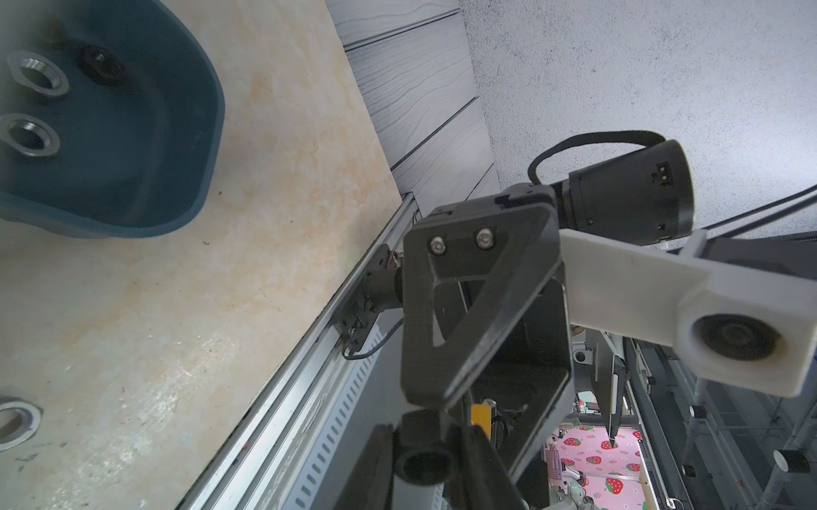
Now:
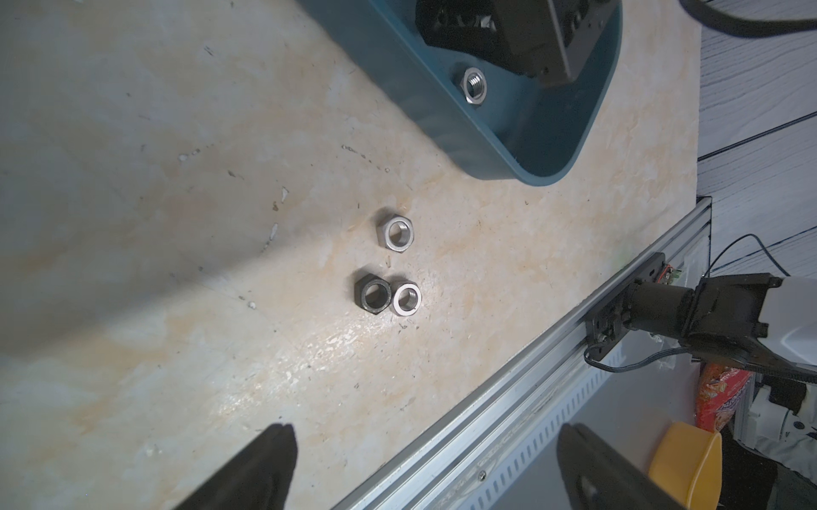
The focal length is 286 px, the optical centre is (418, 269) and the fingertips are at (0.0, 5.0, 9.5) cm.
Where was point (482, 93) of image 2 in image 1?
[52, 141]
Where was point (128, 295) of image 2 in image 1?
out of view
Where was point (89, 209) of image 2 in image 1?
out of view
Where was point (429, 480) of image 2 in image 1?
out of view
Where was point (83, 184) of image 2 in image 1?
out of view
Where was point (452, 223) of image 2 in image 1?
[79, 297]
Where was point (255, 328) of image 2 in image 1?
out of view
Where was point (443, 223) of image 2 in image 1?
[57, 303]
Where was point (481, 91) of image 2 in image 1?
[49, 139]
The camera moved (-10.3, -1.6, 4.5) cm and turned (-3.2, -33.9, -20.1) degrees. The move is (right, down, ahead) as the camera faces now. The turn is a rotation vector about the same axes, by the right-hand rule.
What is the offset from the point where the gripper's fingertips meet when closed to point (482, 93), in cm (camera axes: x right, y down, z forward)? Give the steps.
Match in image 1: (52, 141)
Lens distortion: small
Corrected for the turn = (52, 141) rotated by (3.2, 33.9, 20.1) degrees = (360, 110)
Parallax in x = 360 - 482 = -122 px
Pixels from centre = 360 - 418 = -58 px
Depth = (focal length × move right - pixels from centre × move ahead) / parallax = (286 × (-10.3) - (-58) × 4.5) / (-122) = (-2945.8 - (-261)) / (-122) = -2684.8 / (-122) = 22.0 cm
Right of the camera ≈ 5.0 cm
Down from the camera ≈ -12.8 cm
Offset = (right, down, depth) - fingertips = (5.0, -12.8, 22.0) - (0.0, 5.0, 9.5) = (5.0, -17.8, 12.5) cm
Between the fingers? no
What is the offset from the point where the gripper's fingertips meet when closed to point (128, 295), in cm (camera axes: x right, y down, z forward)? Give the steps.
Match in image 1: out of view, so can't triangulate
Depth ≈ 14.2 cm
Right of the camera = (x - centre x) × depth / focal length = (128 - 418) × 14.2 / 286 = -14.4 cm
Down from the camera = (y - centre y) × depth / focal length = (295 - 269) × 14.2 / 286 = 1.3 cm
Offset = (right, down, depth) - fingertips = (-14.4, 1.3, 14.2) - (0.0, 5.0, 9.5) = (-14.4, -3.7, 4.7) cm
Between the fingers? no
